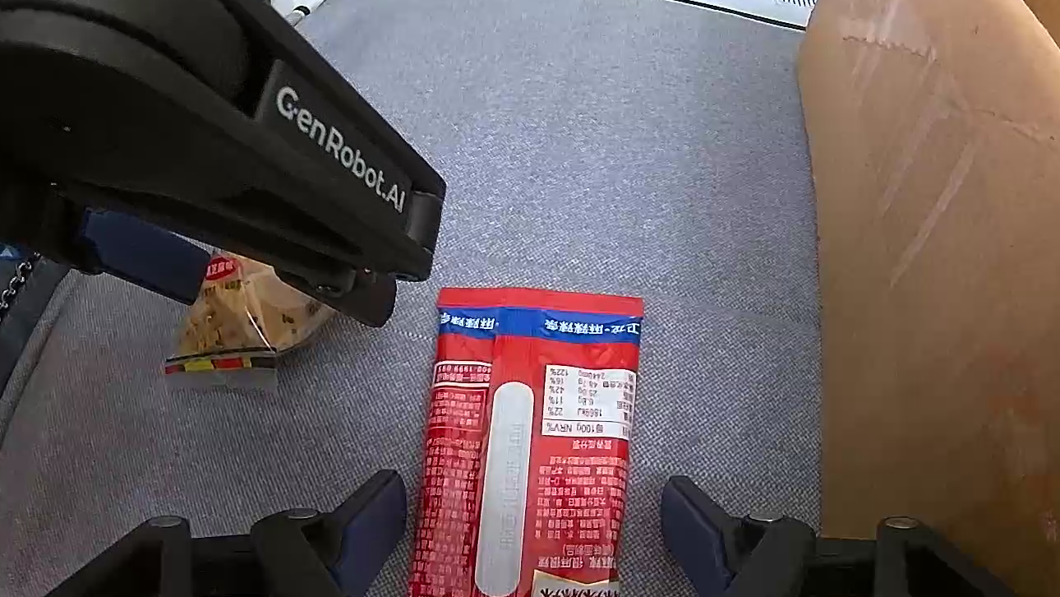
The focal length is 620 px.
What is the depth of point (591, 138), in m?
0.242
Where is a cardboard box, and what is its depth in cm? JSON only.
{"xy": [976, 284], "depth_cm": 9.8}
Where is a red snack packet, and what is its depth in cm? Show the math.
Pixel: (532, 465)
Edges: (423, 471), (625, 482)
Size in the image = sqrt((625 - 423)^2 + (482 - 471)^2) = 202 px
Physical size ≈ 5.5 cm
Depth = focal length * physical size / size in the image = 620 * 5.5 / 202 = 16.9 cm
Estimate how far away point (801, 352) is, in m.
0.191
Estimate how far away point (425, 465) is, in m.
0.167
